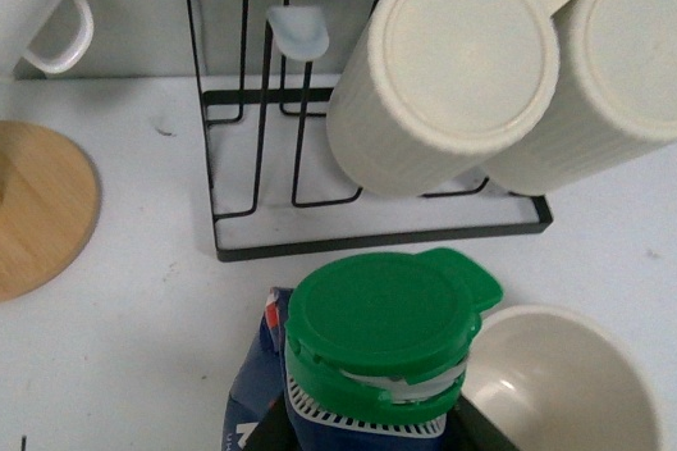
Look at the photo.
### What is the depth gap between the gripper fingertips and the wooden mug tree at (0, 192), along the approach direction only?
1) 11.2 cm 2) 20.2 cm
2) 20.2 cm

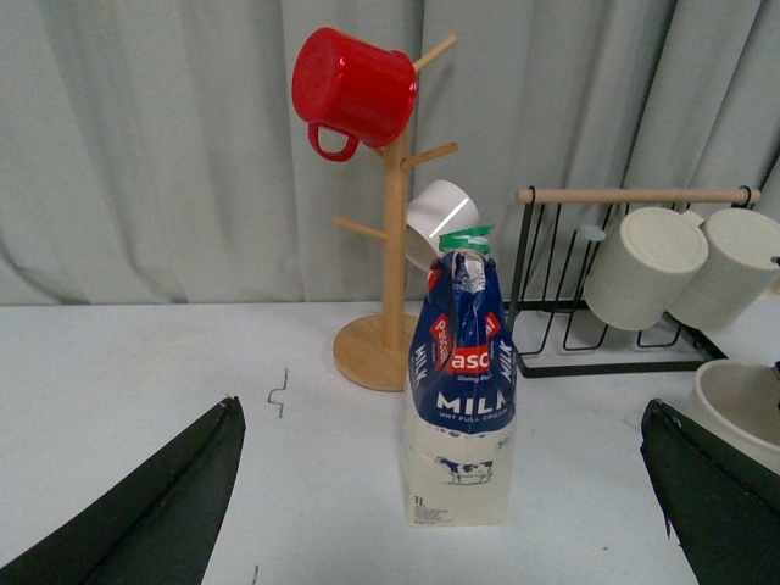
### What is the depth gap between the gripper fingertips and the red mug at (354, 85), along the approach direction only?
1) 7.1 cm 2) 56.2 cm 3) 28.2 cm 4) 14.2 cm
3) 28.2 cm

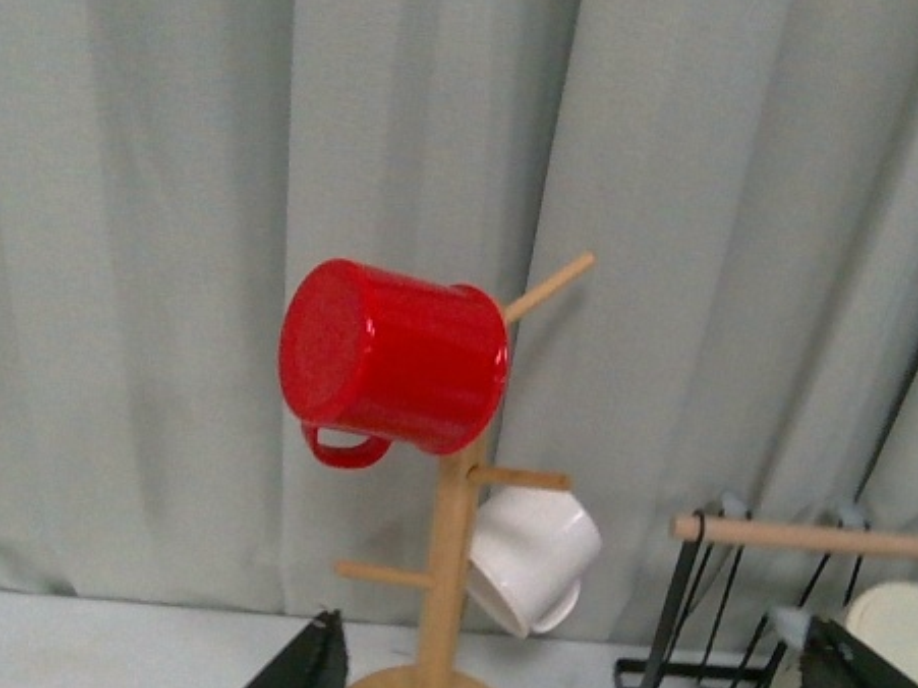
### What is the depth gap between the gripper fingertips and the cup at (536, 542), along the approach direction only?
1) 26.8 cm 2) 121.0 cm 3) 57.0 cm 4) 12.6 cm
1) 26.8 cm

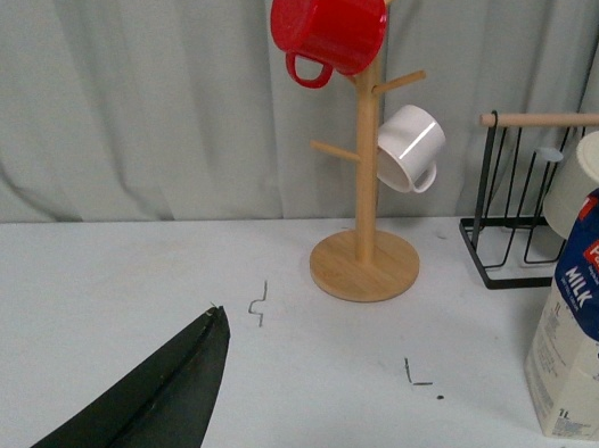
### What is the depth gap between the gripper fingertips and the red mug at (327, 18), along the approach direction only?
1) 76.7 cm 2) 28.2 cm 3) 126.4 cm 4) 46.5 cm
2) 28.2 cm

